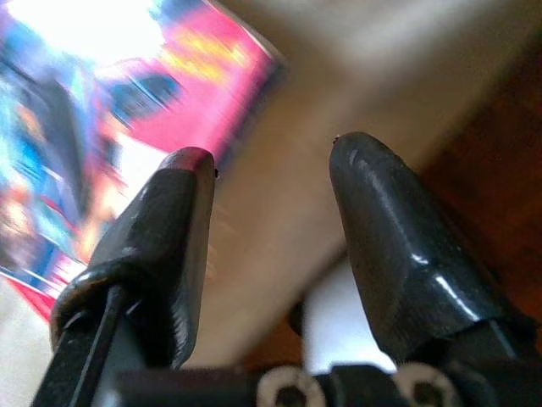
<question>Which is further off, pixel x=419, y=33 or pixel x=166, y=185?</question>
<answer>Pixel x=419, y=33.</answer>
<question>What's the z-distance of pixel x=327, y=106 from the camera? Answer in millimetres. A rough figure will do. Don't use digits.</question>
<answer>One hundred twenty-nine millimetres.</answer>
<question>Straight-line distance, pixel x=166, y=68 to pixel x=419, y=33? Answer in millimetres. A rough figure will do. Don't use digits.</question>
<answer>Ninety-five millimetres.</answer>
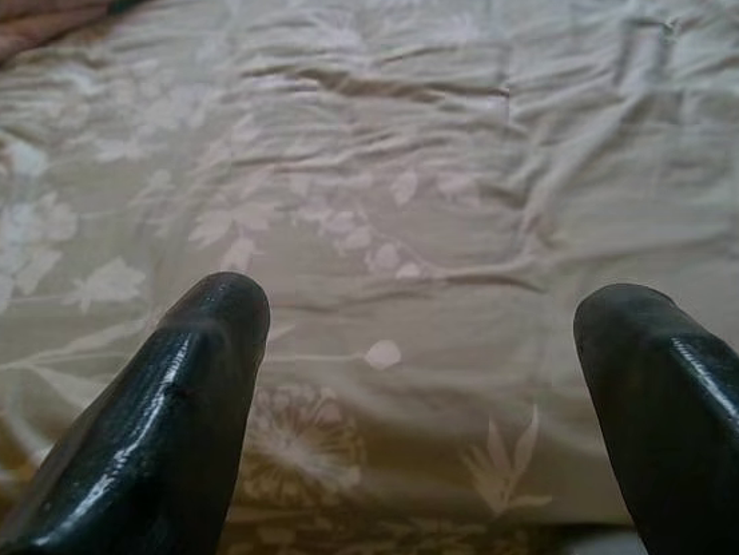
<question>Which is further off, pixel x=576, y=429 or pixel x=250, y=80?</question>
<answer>Pixel x=250, y=80.</answer>
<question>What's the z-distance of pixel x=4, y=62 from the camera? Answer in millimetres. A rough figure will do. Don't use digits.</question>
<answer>Six hundred one millimetres.</answer>
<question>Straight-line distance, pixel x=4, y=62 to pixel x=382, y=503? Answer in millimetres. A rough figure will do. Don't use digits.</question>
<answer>Six hundred twenty-one millimetres.</answer>
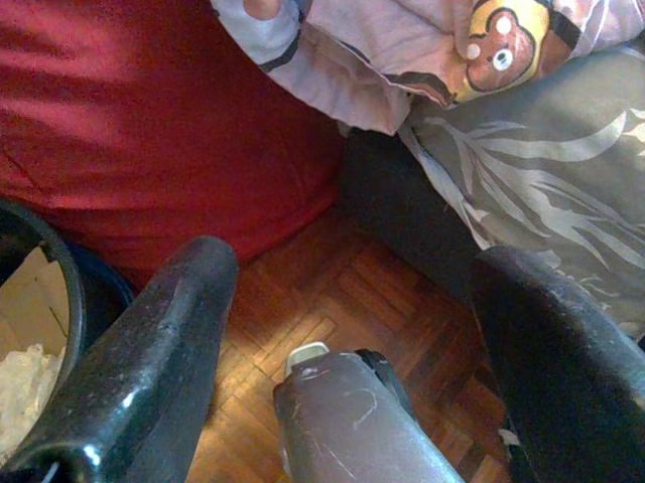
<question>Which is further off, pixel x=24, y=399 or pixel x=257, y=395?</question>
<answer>Pixel x=257, y=395.</answer>
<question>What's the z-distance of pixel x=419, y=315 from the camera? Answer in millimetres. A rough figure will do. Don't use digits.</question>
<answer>Six hundred twenty-nine millimetres.</answer>
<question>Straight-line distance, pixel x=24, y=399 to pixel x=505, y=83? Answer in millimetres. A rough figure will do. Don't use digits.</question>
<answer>Five hundred thirty-nine millimetres.</answer>
